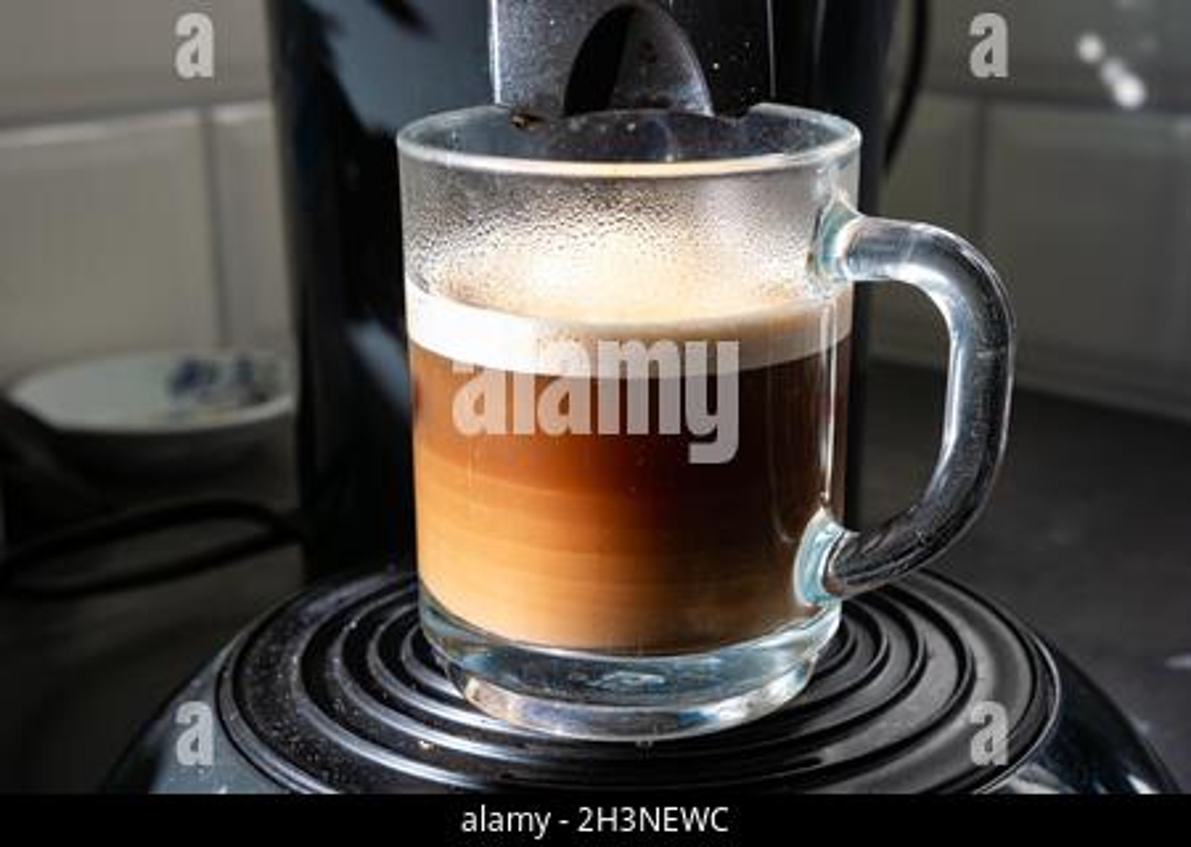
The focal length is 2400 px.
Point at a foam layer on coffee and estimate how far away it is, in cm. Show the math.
Position in the image: (617, 308)
Edges: (406, 303), (850, 308)
Size in pixels = √((850 − 406)² + (308 − 303)²) = 444 px
True size ≈ 7.4 cm
Distance = focal length × true size ÷ size in pixels = 2400 × 7.4 ÷ 444 = 40.0 cm
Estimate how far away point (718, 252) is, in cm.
40.2
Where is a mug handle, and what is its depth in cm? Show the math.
Position in the image: (967, 398)
Edges: (893, 578), (935, 228)
Size in pixels = √((935 − 893)² + (578 − 228)²) = 353 px
True size ≈ 5.9 cm
Distance = focal length × true size ÷ size in pixels = 2400 × 5.9 ÷ 353 = 40.1 cm
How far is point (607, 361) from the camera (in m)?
0.390
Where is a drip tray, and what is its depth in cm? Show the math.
Position in the image: (829, 739)
Edges: (226, 708), (1052, 708)
Size in pixels = 1052 − 226 = 826 px
True size ≈ 14.2 cm
Distance = focal length × true size ÷ size in pixels = 2400 × 14.2 ÷ 826 = 41.3 cm
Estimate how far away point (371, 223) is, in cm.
50.0
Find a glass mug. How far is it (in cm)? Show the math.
Position in the image: (657, 408)
Edges: (631, 737), (684, 117)
Size in pixels = √((684 − 631)² + (737 − 117)²) = 622 px
True size ≈ 10.5 cm
Distance = focal length × true size ÷ size in pixels = 2400 × 10.5 ÷ 622 = 40.5 cm
